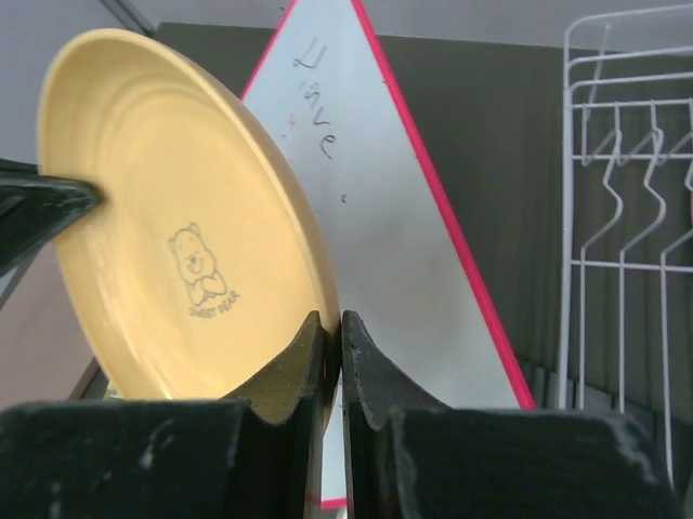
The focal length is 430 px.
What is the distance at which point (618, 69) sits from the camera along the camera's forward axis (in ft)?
1.454

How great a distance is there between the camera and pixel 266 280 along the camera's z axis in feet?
0.531

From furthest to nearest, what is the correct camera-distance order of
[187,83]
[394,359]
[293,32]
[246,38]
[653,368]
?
[246,38]
[293,32]
[653,368]
[394,359]
[187,83]

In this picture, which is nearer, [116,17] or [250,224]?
[250,224]

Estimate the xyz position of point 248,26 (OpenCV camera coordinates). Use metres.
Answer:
(-0.155, -0.375, 0.665)

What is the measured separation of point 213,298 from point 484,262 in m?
0.309

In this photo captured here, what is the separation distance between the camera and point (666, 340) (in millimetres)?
351

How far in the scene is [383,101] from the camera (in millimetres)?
287

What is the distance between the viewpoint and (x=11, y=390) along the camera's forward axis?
546 millimetres

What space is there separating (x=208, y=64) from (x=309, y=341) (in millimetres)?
683

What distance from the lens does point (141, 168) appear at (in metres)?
0.196

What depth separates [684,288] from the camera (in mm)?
359

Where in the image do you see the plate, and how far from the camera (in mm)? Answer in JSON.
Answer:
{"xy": [173, 238], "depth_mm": 196}

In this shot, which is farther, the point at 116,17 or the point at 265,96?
the point at 116,17

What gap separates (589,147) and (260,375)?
1.473ft

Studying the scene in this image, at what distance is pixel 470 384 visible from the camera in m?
0.225

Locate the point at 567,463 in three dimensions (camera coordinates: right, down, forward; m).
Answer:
(0.016, 0.014, 0.030)

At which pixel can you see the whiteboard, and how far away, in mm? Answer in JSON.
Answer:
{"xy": [379, 216], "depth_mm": 287}

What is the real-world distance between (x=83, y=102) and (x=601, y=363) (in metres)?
0.410
